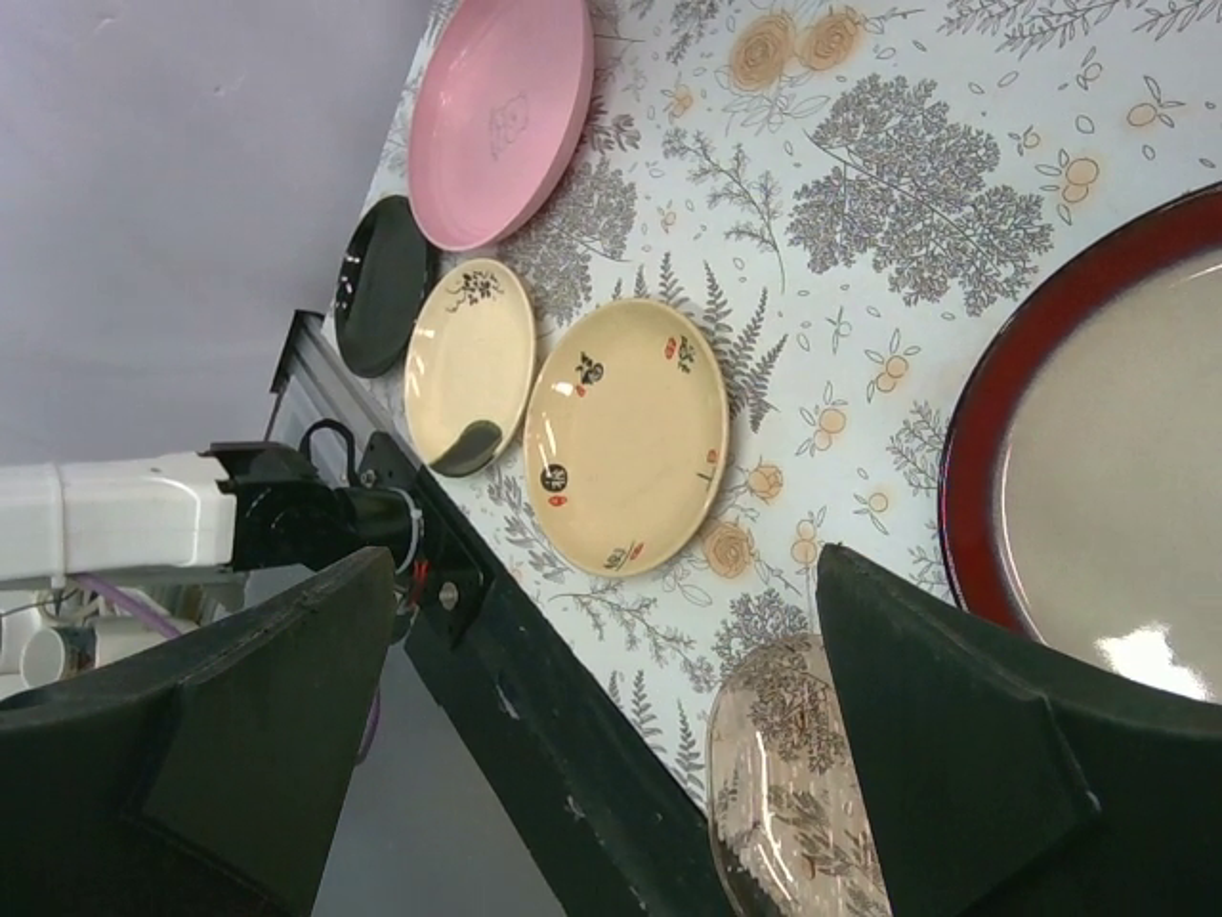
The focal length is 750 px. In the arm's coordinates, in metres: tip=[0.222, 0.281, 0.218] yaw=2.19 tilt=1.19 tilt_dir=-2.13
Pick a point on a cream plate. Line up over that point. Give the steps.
Cream plate: at (631, 411)
Where the gripper would land: (949, 573)
Error right in the picture ≈ -0.175 m
Error up in the picture ≈ 0.093 m
Picture right, in the arm's axes = (cos(yaw), sin(yaw)) = (cos(2.19), sin(2.19)) = (-0.580, 0.814)
Picture up, in the arm's axes = (-sin(yaw), cos(yaw)) = (-0.814, -0.580)
Move = error right * picture right + error up * picture up = -0.175 * (-0.580, 0.814) + 0.093 * (-0.814, -0.580) = (0.026, -0.196) m
New position = tip + move = (0.222, 0.281) + (0.026, -0.196) = (0.248, 0.085) m
Distance to move = sqrt(0.026^2 + (-0.196)^2) = 0.198 m
Already lined up (within 0.02 m)? 0.198 >= 0.02, so no
